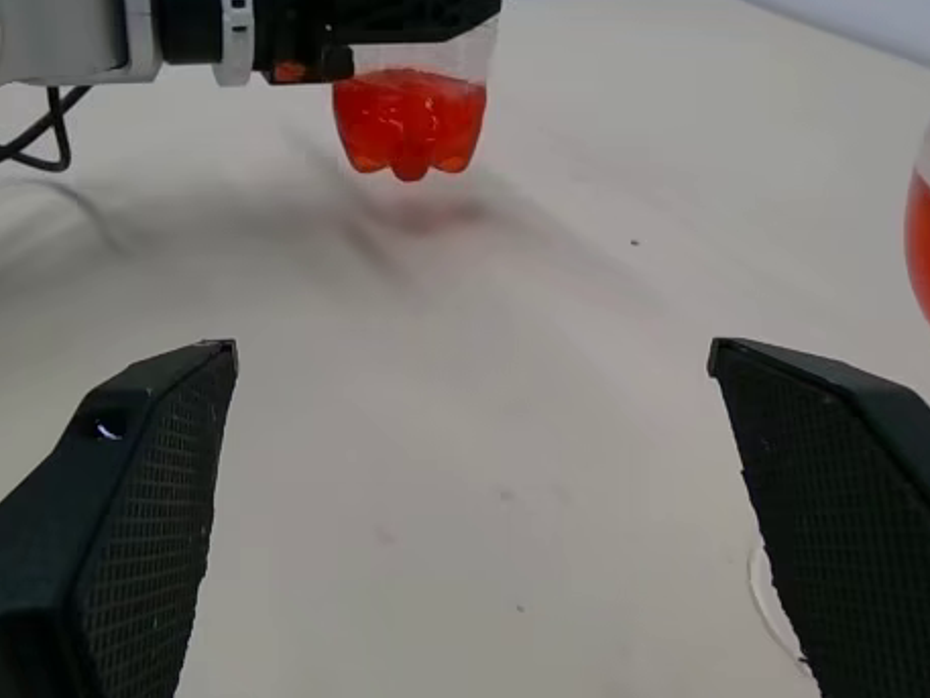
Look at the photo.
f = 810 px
the red drink at [410, 123] real width - 2.5 in
